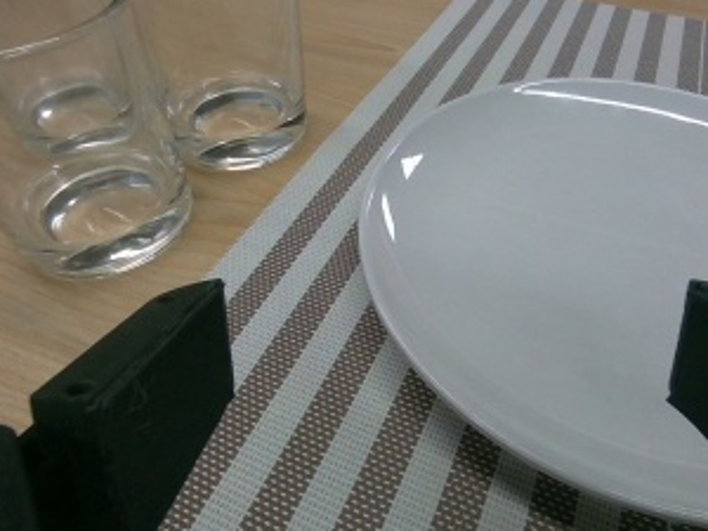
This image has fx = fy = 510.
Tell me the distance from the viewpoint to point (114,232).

~18.5 cm

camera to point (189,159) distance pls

~23.4 cm

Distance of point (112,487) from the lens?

~6.5 cm

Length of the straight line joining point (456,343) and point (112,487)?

~10.9 cm

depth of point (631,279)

~17.3 cm

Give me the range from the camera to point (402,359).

~16.3 cm

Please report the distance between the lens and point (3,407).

~16.4 cm

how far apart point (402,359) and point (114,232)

~10.8 cm

